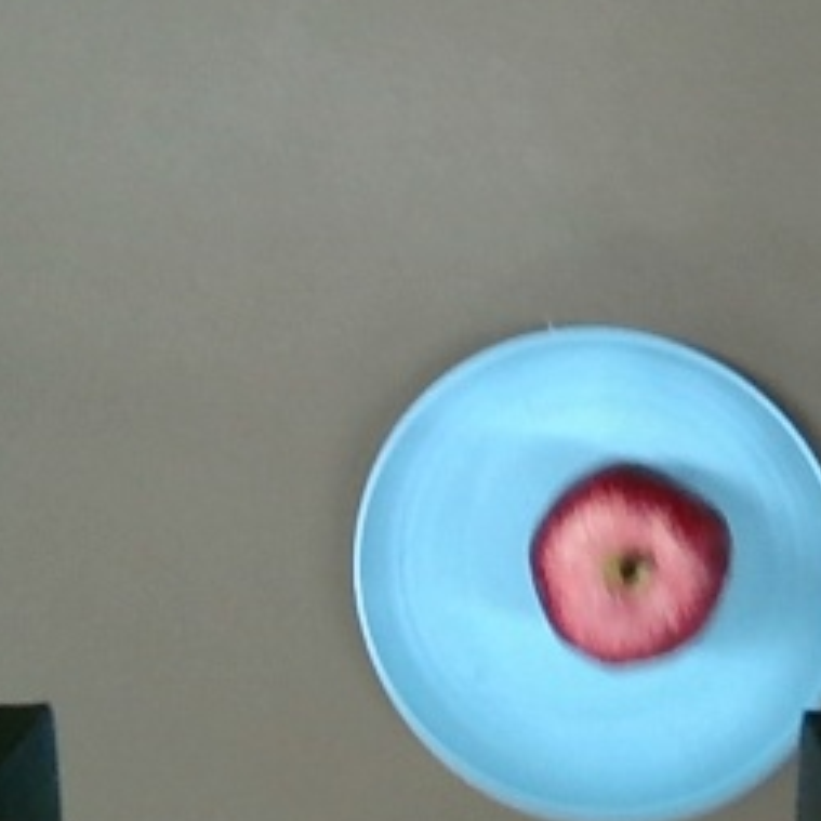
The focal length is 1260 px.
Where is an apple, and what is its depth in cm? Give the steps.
Pixel: (631, 553)
Edge pixels: (547, 512), (707, 619)
Apparent size = √((707 − 547)² + (619 − 512)²) = 192 px
True size ≈ 6.8 cm
Distance = focal length × true size / apparent size = 1260 × 6.8 / 192 = 44.6 cm
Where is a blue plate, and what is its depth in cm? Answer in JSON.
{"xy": [579, 741], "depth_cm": 52.1}
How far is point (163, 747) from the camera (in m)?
0.564
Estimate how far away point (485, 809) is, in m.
0.537
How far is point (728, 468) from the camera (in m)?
0.507
